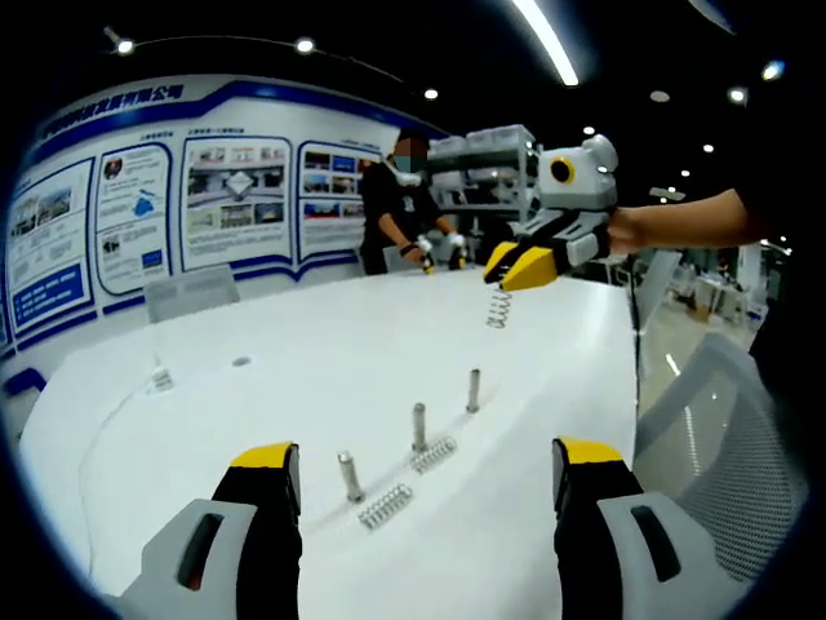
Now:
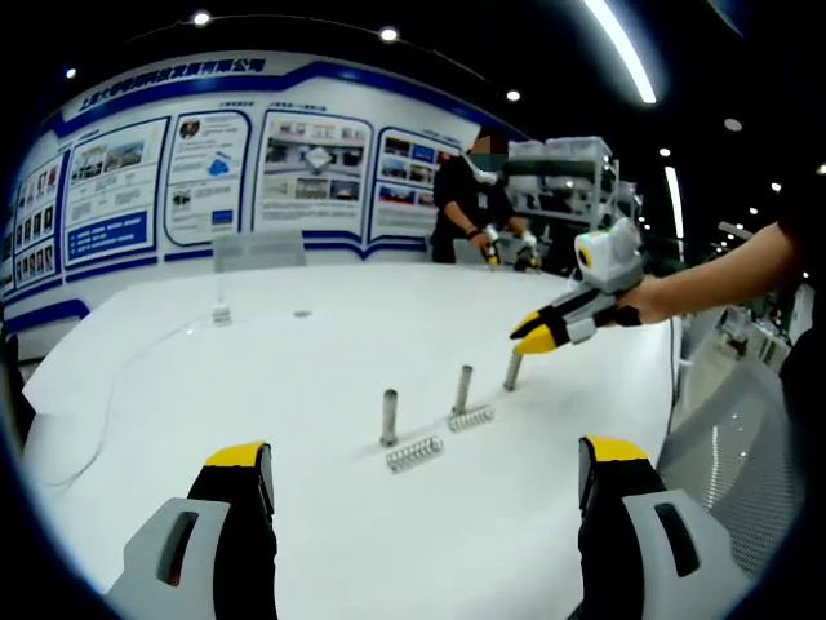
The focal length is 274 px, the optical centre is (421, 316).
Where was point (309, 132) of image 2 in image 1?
[228, 157]
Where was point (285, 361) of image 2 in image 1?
[233, 423]
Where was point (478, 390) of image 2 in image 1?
[434, 422]
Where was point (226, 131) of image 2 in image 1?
[148, 166]
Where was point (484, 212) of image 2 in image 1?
[412, 216]
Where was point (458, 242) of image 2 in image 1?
[389, 250]
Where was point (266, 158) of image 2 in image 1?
[188, 190]
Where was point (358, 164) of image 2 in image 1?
[279, 184]
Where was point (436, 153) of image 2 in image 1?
[357, 161]
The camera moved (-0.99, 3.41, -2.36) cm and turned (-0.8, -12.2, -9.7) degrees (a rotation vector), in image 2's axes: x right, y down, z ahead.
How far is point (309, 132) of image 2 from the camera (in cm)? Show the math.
Match in image 1: (228, 157)
Lens distortion: too large to triangulate
Estimated depth ≈ 170.2 cm
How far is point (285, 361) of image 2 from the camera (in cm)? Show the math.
Match in image 1: (233, 423)
Lens distortion: too large to triangulate
Estimated depth ≈ 34.9 cm
